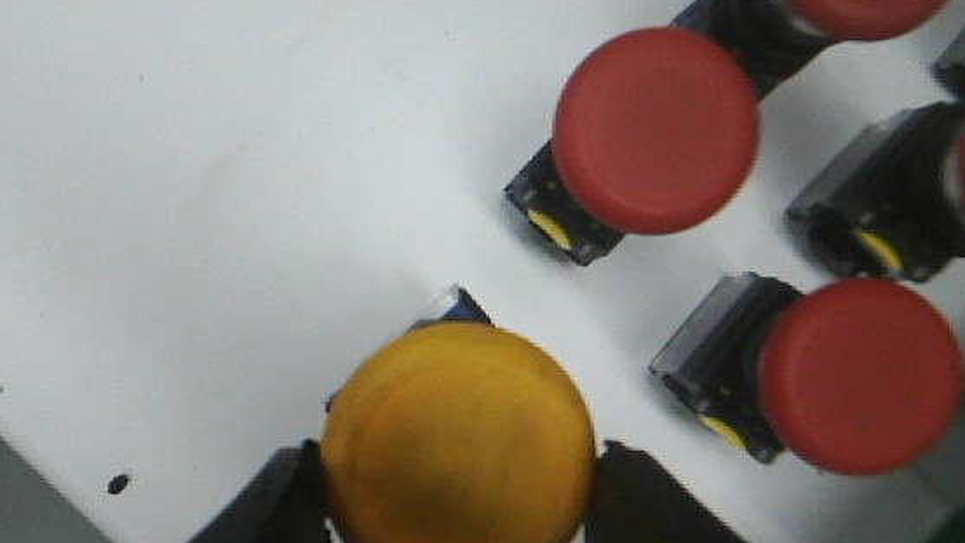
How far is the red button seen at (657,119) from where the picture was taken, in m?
roughly 0.160 metres
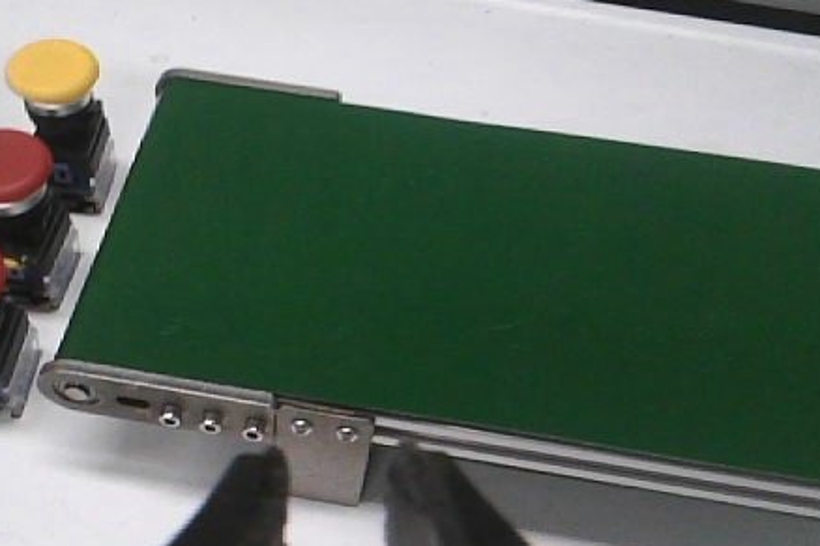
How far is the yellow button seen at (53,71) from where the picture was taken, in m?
roughly 0.388 metres
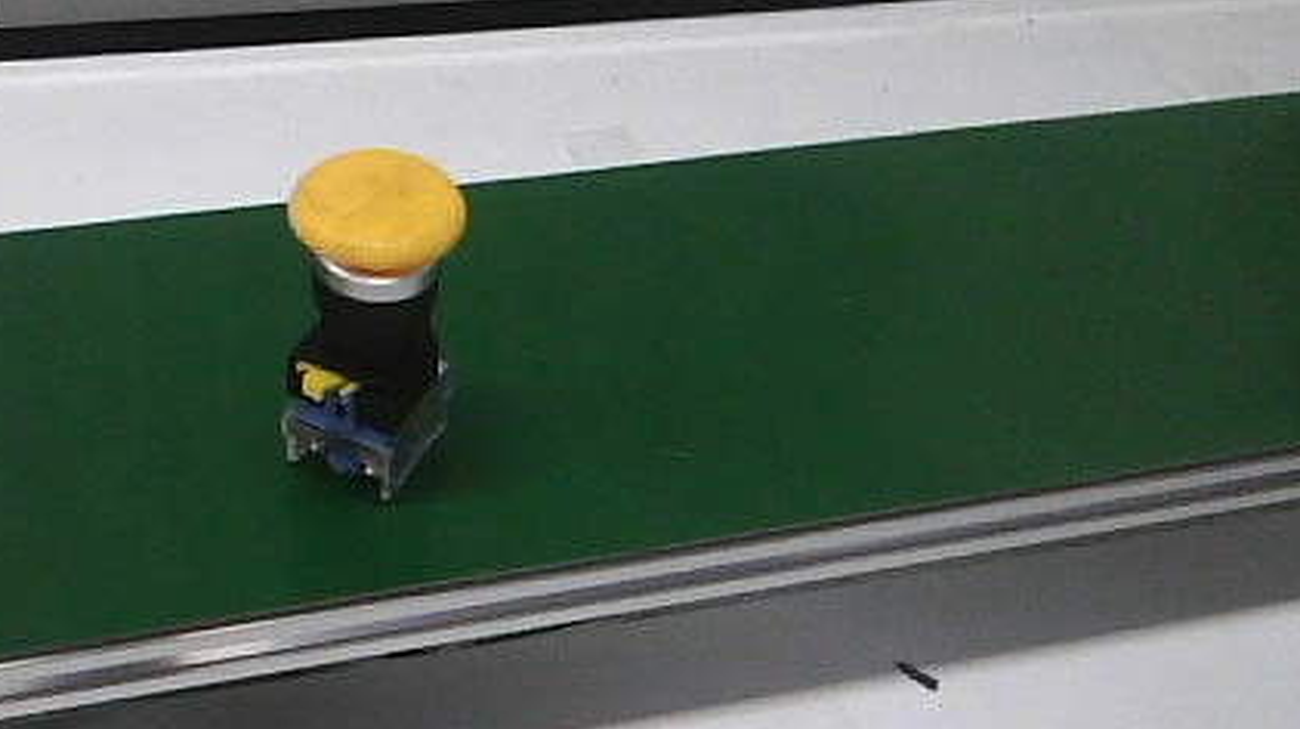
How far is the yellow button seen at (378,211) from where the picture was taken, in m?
roughly 0.317 metres
